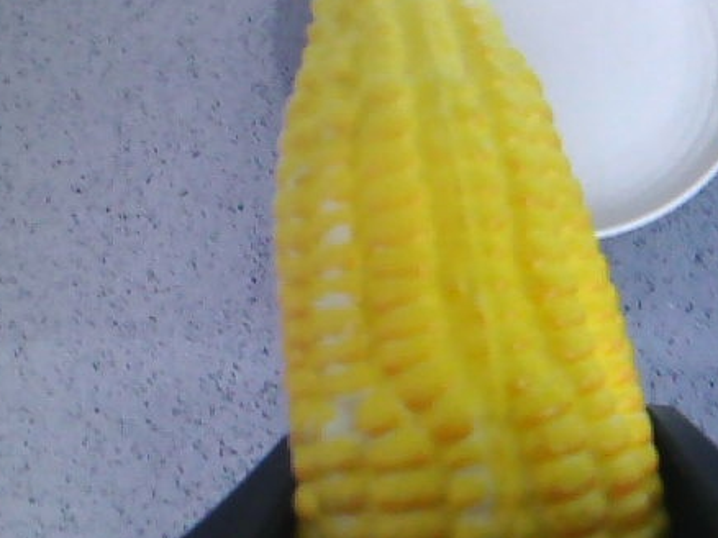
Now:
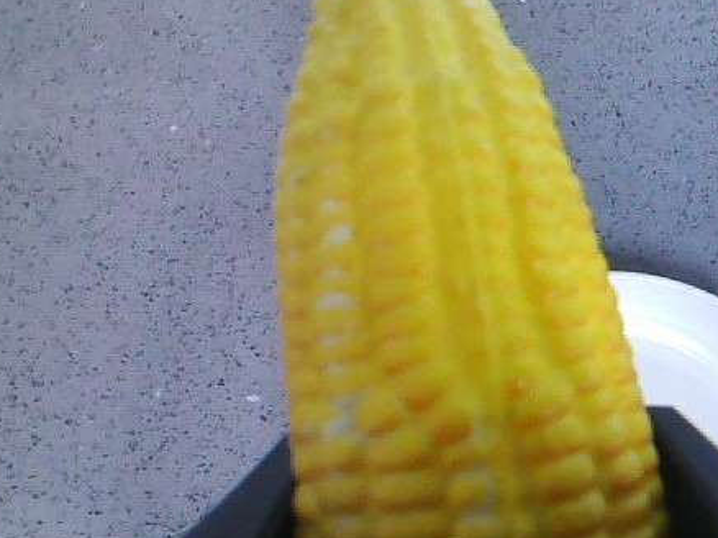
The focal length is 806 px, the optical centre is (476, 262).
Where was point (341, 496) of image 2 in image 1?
moved
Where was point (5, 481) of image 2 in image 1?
[15, 28]
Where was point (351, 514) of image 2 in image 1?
moved
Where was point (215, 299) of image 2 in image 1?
out of view
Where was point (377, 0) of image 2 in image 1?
moved
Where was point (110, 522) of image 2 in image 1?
[108, 60]
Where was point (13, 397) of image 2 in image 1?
out of view
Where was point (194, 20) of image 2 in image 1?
out of view
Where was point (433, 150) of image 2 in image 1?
moved
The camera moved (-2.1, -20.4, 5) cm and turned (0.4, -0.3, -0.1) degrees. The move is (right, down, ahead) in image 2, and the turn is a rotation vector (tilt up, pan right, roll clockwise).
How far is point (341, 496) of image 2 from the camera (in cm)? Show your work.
Match in image 1: it moved, so can't triangulate
Depth by eye ≈ 8.7 cm
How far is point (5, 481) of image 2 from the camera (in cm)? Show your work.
Match in image 1: (15, 28)
Lens distortion: small
Corrected for the turn = (15, 28) rotated by (-0.4, 0.3, 0.1) degrees = (22, 34)
Disparity in y = 34 − 481 = -447 px
Pixels from centre = 34 − 262 = -228 px
Depth = (focal length × move down − pixels from centre × move ahead) ÷ disparity = (806 × (-20.4) − (-228) × 5) ÷ (-447) = (-16442.4 − (-1140)) ÷ (-447) = -15302.4 ÷ (-447) = 34.2 cm
